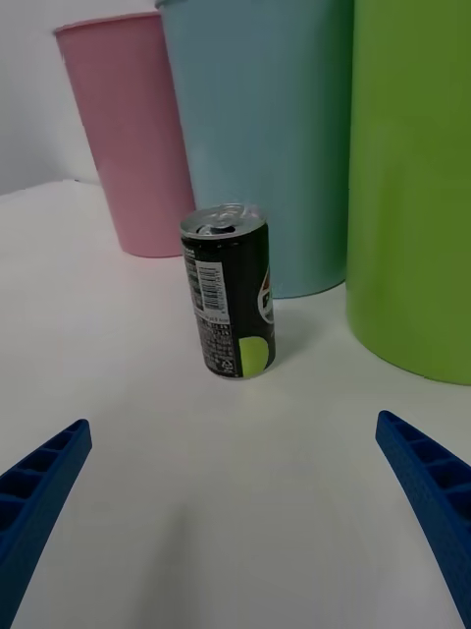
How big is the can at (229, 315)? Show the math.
Real span ≈ 11.2 cm
Edge pixels: (222, 205), (233, 378)
Apparent span = √((233 − 222)² + (378 − 205)²) = 173 px
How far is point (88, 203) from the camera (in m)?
0.677
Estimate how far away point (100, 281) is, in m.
0.411
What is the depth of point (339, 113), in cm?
26.4
